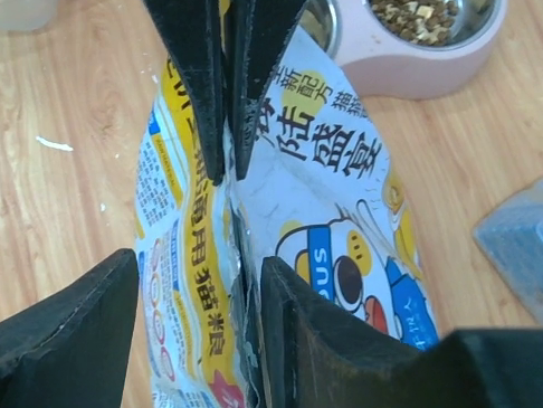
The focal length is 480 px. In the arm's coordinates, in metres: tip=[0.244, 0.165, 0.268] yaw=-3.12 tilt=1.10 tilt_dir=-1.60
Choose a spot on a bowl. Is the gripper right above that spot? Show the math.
Bowl: pixel (417, 73)
Spot straight below the gripper: (192, 276)
Gap right in the image: about 0.199 m
Gap up in the image: about 0.188 m
Image right, in the arm's axes = (cos(yaw), sin(yaw)) = (cos(-3.12), sin(-3.12)) = (-1.000, -0.022)
Image up, in the arm's axes = (-sin(yaw), cos(yaw)) = (0.022, -1.000)
Move = gap right * image right + gap up * image up = 0.199 * (-1.000, -0.022) + 0.188 * (0.022, -1.000) = (-0.195, -0.192) m
New position = tip + move = (0.244, 0.165) + (-0.195, -0.192) = (0.049, -0.027) m
Length of the move = sqrt((-0.195)^2 + (-0.192)^2) = 0.274 m
Lined up (within 0.02 m)? 0.274 >= 0.02, so no
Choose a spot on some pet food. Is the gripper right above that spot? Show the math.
Pet food: pixel (417, 2)
Spot straight below the gripper: (192, 276)
Gap right in the image: about 0.210 m
Gap up in the image: about 0.262 m
Image right, in the arm's axes = (cos(yaw), sin(yaw)) = (cos(-3.12), sin(-3.12)) = (-1.000, -0.022)
Image up, in the arm's axes = (-sin(yaw), cos(yaw)) = (0.022, -1.000)
Move = gap right * image right + gap up * image up = 0.210 * (-1.000, -0.022) + 0.262 * (0.022, -1.000) = (-0.204, -0.267) m
New position = tip + move = (0.244, 0.165) + (-0.204, -0.267) = (0.040, -0.102) m
Length of the move = sqrt((-0.204)^2 + (-0.267)^2) = 0.336 m
Lined up (within 0.02 m)? 0.336 >= 0.02, so no
